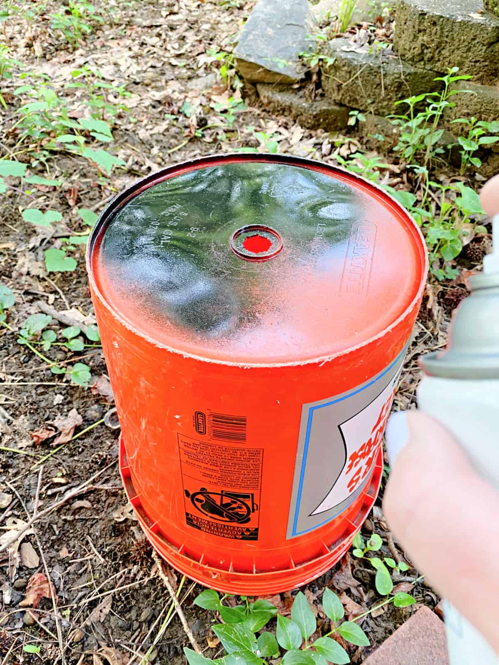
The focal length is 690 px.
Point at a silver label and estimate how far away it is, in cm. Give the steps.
Pixel: (339, 449)
Opposite edges: (292, 537), (405, 347)
Apparent size = sqrt((405 - 292)^2 + (537 - 347)^2) = 221 px
Physical size: about 18.7 cm
Distance = focal length * physical size / apparent size = 690 * 18.7 / 221 = 58.4 cm
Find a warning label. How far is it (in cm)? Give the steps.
Pixel: (221, 487)
Opposite edges: (201, 441), (243, 539)
Apparent size = sqrt((243 - 201)^2 + (539 - 441)^2) = 107 px
Physical size: about 9.0 cm
Distance = focal length * physical size / apparent size = 690 * 9.0 / 107 = 58.0 cm
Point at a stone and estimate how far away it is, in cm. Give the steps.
Pixel: (371, 78)
Opposite edges: (323, 70), (438, 88)
Apparent size = sqrt((438 - 323)^2 + (88 - 70)^2) = 116 px
Physical size: about 21.7 cm
Distance = focal length * physical size / apparent size = 690 * 21.7 / 116 = 129.1 cm
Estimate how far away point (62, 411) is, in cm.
90.7
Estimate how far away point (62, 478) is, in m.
0.84
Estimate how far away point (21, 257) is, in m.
1.10
